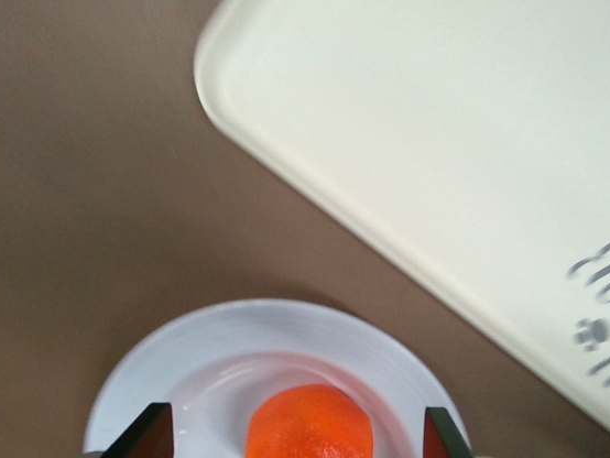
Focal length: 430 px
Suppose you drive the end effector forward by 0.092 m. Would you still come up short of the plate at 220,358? no
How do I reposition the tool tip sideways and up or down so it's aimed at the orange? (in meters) right 0.002 m, down 0.030 m
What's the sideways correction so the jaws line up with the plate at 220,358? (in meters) left 0.048 m
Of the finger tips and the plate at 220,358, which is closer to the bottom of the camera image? the finger tips
